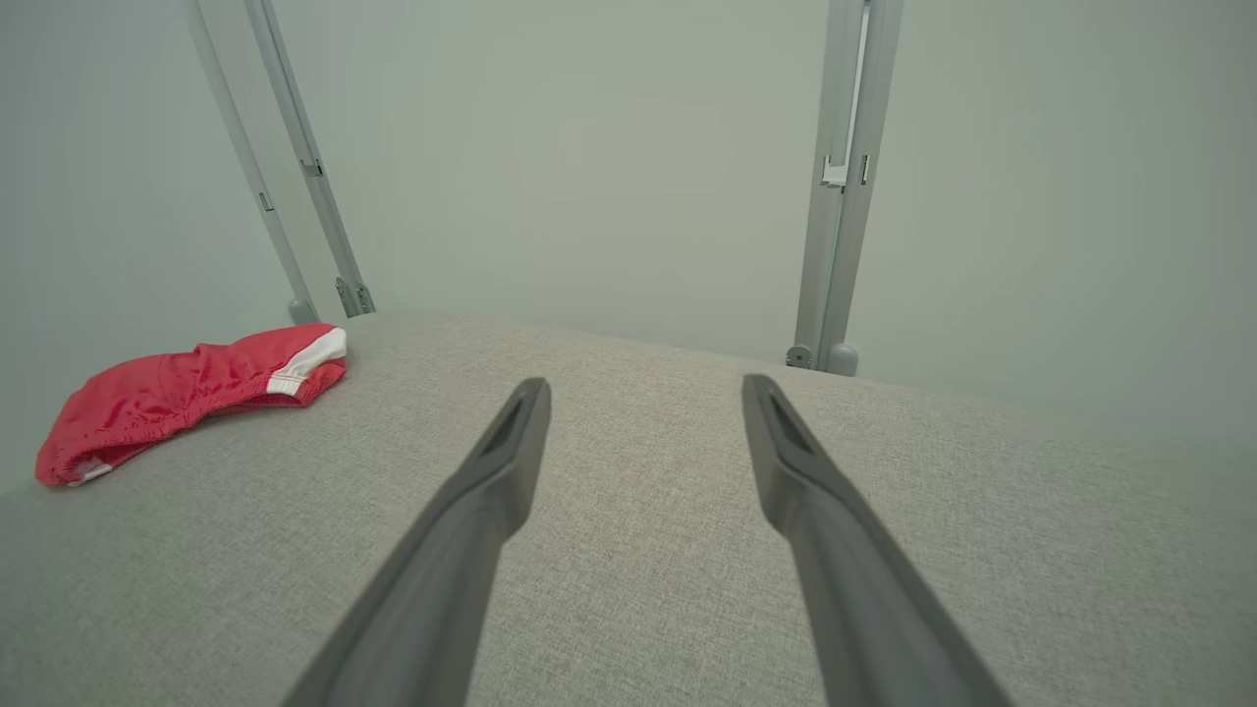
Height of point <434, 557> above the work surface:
6.6 inches.
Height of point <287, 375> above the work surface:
1.1 inches.
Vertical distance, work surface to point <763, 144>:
6.0 inches.
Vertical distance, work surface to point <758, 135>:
6.4 inches.
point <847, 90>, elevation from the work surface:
8.3 inches.
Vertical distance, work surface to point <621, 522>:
0.0 inches.
